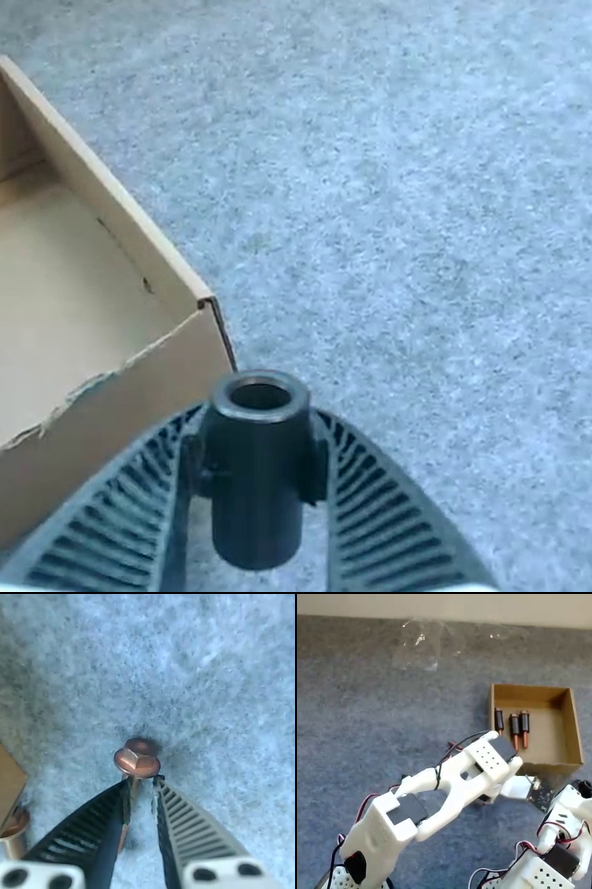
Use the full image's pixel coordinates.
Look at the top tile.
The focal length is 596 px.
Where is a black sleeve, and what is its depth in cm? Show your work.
Location: (255, 503)
Edges: (261, 371), (261, 569)
Apparent size = 569 - 371 = 198 px
Actual size ≈ 4.1 cm
Depth = focal length · actual size / apparent size = 596 · 4.1 / 198 = 12.3 cm
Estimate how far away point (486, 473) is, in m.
0.18
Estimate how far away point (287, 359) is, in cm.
20.7
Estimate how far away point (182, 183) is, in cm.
25.8
